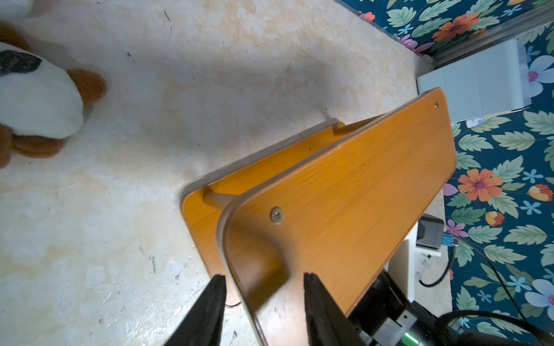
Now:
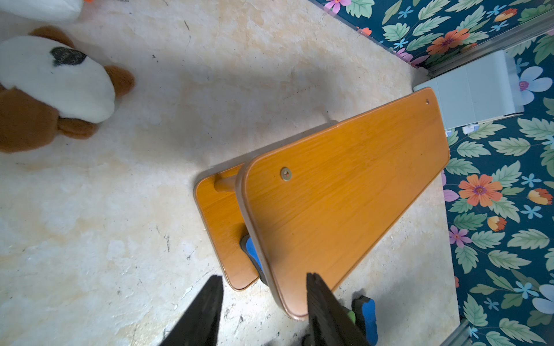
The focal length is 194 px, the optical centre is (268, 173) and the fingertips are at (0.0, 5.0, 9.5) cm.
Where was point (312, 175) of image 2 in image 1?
[308, 210]
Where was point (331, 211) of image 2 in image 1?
[330, 249]
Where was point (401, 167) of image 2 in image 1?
[407, 183]
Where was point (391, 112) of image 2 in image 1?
[398, 122]
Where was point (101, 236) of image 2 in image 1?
[76, 263]
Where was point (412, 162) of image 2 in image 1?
[418, 176]
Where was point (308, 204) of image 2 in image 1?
[304, 246]
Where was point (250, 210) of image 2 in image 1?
[234, 266]
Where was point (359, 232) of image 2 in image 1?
[360, 265]
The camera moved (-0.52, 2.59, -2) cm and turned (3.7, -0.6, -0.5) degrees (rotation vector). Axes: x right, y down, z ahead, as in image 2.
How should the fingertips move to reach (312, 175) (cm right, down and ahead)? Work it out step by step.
In image 1: (308, 210)
Lens distortion: small
Corrected for the turn = (308, 210) rotated by (-3.7, 0.6, 0.5) degrees = (310, 224)
Parallax in y = 224 - 175 = 49 px
Pixels from centre = 224 - 173 = 51 px
Depth = (focal length * move down - pixels from centre * move ahead) / parallax = (194 * 2.59 - 51 * (-2)) / 49 = (502.46 - (-102)) / 49 = 604.46 / 49 = 12.3 cm
Right of the camera = (x - centre x) * depth / focal length = (312 - 268) * 12.3 / 194 = 2.8 cm
Down from the camera = (y - centre y) * depth / focal length = (175 - 173) * 12.3 / 194 = 0.1 cm
Offset = (right, down, depth) - fingertips = (2.8, 0.1, 12.3) - (0.0, 5.0, 9.5) = (2.8, -4.9, 2.8) cm
Between the fingers? no
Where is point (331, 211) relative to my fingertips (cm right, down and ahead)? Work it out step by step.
In image 1: (330, 249)
Lens distortion: small
Corrected for the turn = (330, 249) rotated by (-3.7, 0.6, 0.5) degrees = (333, 265)
Parallax in y = 265 - 211 = 54 px
Pixels from centre = 265 - 173 = 92 px
Depth = (focal length * move down - pixels from centre * move ahead) / parallax = (194 * 2.59 - 92 * (-2)) / 54 = (502.46 - (-184)) / 54 = 686.46 / 54 = 12.7 cm
Right of the camera: about 4.2 cm
Down from the camera: about 2.3 cm
Offset = (right, down, depth) - fingertips = (4.2, 2.3, 12.7) - (0.0, 5.0, 9.5) = (4.2, -2.7, 3.2) cm
Between the fingers? no
